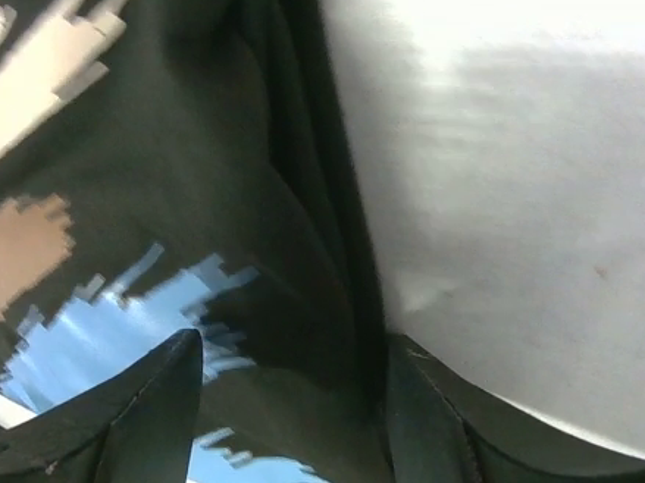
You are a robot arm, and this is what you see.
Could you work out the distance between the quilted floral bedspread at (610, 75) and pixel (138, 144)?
There isn't a quilted floral bedspread in this view.

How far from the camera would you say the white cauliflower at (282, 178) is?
There isn't a white cauliflower in this view.

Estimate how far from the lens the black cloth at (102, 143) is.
131 mm

